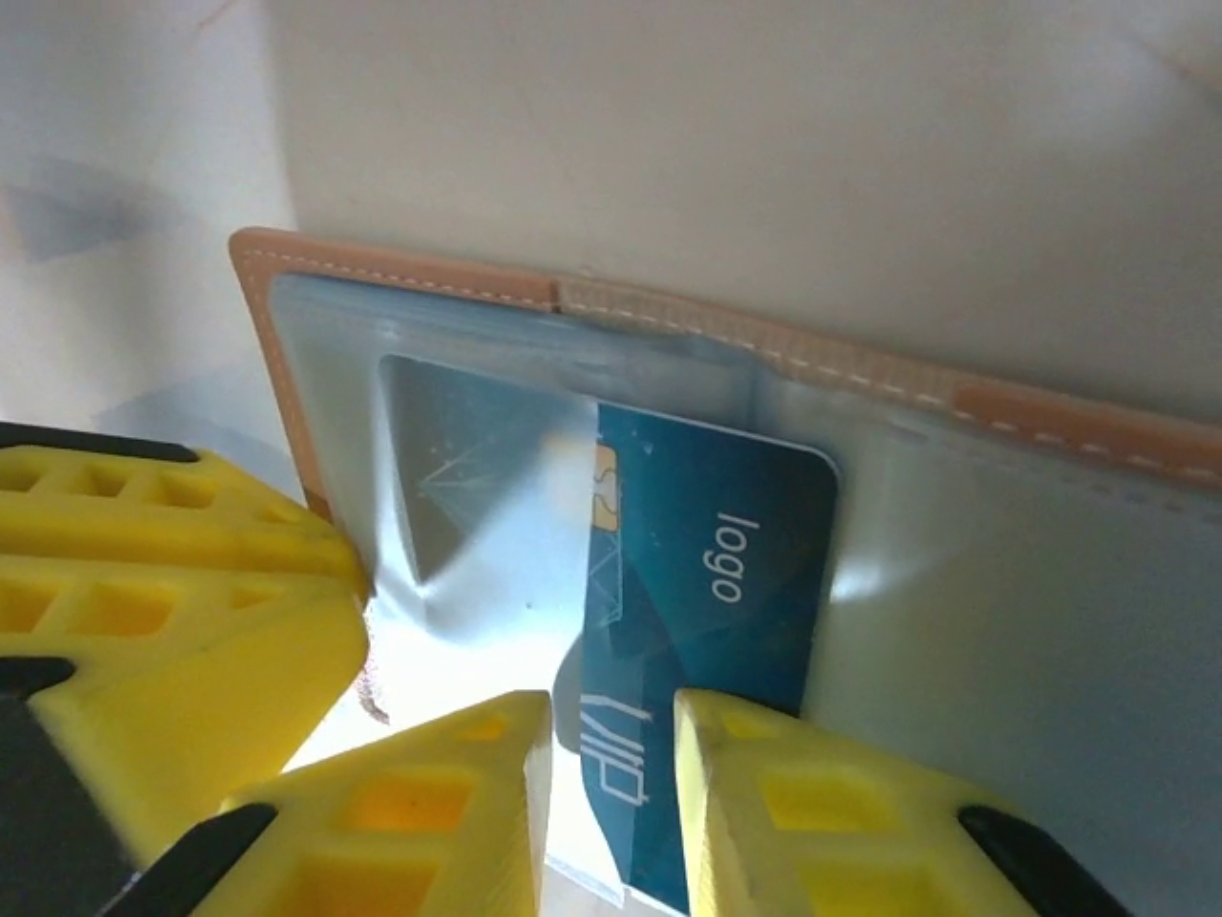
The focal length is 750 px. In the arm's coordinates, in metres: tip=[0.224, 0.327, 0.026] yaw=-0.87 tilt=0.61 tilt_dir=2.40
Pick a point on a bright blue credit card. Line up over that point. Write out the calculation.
Bright blue credit card: pixel (736, 574)
Spot straight below the gripper: (637, 704)
Error right in the image ≈ 0.011 m
Error up in the image ≈ 0.025 m
Image right, in the arm's axes = (cos(yaw), sin(yaw)) = (cos(-0.87), sin(-0.87)) = (0.645, -0.764)
Image up, in the arm's axes = (-sin(yaw), cos(yaw)) = (0.764, 0.645)
Move = error right × image right + error up × image up = 0.011 × (0.645, -0.764) + 0.025 × (0.764, 0.645) = (0.026, 0.008) m
New position = tip + move = (0.224, 0.327) + (0.026, 0.008) = (0.250, 0.335) m
Length of the move = √(0.026² + 0.008²) = 0.027 m
Lined up before the move (within 0.02 m)? 0.027 ≥ 0.02, so no
